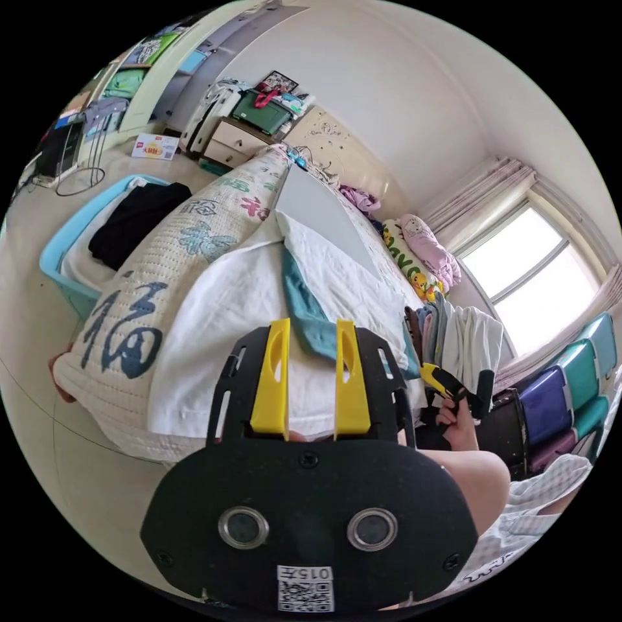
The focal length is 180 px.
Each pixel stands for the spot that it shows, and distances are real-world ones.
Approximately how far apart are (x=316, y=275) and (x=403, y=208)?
8.647 feet

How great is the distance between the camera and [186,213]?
8.68 inches

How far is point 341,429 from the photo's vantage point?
60 mm

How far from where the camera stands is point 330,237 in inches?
20.49

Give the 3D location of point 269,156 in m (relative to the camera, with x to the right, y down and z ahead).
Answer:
(-0.260, -0.961, 0.822)

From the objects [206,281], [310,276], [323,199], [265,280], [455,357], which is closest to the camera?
[206,281]

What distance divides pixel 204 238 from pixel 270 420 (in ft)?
0.804

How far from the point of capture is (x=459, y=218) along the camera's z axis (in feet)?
5.084

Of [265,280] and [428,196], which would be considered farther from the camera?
[428,196]

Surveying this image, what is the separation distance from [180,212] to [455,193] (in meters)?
2.893

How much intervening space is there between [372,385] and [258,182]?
25.64 inches

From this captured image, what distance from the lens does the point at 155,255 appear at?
0.150m

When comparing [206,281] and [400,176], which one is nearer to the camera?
[206,281]

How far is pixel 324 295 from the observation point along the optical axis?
28.4 cm

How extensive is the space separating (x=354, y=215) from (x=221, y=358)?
5.117ft

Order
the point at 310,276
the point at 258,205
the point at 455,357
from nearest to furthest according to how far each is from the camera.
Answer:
the point at 310,276 → the point at 258,205 → the point at 455,357

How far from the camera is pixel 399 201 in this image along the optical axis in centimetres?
202.8

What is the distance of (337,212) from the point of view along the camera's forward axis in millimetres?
843

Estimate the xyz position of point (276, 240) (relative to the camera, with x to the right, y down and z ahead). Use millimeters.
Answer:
(-61, -128, 288)

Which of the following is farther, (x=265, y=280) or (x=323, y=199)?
(x=323, y=199)

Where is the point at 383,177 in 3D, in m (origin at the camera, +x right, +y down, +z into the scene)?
(0.878, -1.739, 1.778)

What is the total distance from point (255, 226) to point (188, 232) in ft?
0.454

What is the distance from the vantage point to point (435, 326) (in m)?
0.554
